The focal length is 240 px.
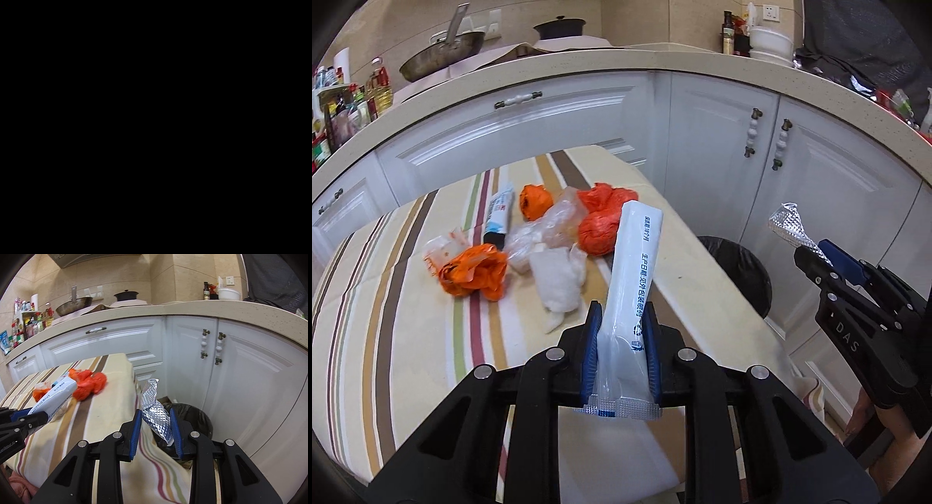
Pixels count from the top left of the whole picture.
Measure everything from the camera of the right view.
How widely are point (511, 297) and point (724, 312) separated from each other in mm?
185

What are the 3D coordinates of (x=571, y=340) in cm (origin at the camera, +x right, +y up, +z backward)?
(-2.1, -3.6, -8.9)

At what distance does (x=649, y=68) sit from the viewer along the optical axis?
1.779ft

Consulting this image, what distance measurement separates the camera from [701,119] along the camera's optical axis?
0.55 metres

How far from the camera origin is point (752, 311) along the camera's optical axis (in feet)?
0.58

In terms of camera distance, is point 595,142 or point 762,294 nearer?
point 762,294

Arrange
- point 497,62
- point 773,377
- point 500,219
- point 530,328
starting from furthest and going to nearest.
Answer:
point 497,62, point 500,219, point 530,328, point 773,377

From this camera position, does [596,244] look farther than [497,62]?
No

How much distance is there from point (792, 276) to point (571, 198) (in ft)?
1.82

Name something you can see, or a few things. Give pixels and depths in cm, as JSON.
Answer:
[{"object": "white printed sachet", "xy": [632, 272], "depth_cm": 11.5}]

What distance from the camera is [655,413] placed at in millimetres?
79

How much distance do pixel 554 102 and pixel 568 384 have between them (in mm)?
624

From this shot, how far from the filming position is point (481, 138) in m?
0.46

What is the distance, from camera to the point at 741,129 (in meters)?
0.46

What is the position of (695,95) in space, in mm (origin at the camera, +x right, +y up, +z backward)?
(193, 412, -520)

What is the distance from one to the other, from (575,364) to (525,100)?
0.57m

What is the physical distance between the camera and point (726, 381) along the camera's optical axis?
0.07 m

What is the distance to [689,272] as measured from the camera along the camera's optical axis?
0.695ft
